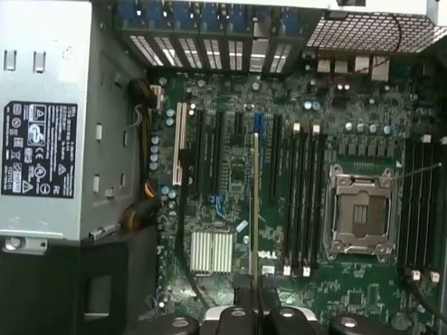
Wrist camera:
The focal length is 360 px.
**From this photo, how wide is the black label seen at <40, 146>?
[1] 33 mm
[2] 71 mm
[3] 49 mm
[4] 104 mm**
3

**Which lies at the greater depth: the CPU socket seen at <360, 216> or the black label seen at <40, 146>?
[1] the CPU socket
[2] the black label**
1

